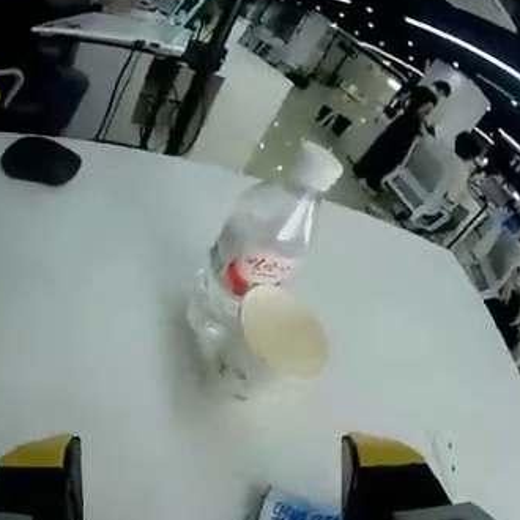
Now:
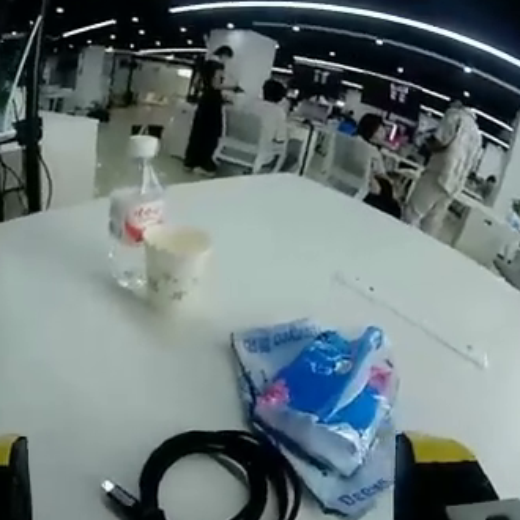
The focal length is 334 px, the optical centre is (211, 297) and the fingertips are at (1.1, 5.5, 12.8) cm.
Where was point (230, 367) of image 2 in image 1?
out of view
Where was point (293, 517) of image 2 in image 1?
out of view
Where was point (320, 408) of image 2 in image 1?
out of view
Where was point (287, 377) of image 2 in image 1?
out of view
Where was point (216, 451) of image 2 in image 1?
out of view
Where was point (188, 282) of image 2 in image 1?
[260, 394]
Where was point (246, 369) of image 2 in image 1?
out of view
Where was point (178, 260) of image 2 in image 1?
[262, 370]
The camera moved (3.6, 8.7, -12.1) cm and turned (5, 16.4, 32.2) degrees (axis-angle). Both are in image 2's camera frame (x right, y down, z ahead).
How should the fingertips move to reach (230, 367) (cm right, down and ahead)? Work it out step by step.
Same point in image 1: out of view, so can't triangulate
Depth by eye ≈ 31.6 cm
Right of the camera ≈ 1.8 cm
Down from the camera ≈ 6.8 cm
Offset = (right, down, depth) - fingertips = (1.8, 6.8, 31.6) - (1.1, 5.5, 12.8) = (0.7, 1.3, 18.8) cm
Between the fingers? no
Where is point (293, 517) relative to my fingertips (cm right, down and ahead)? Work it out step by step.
Same point in image 1: out of view, so can't triangulate
Depth by eye ≈ 19.0 cm
Right of the camera ≈ 5.7 cm
Down from the camera ≈ 15.3 cm
Offset = (right, down, depth) - fingertips = (5.7, 15.3, 19.0) - (1.1, 5.5, 12.8) = (4.6, 9.8, 6.2) cm
Between the fingers? no
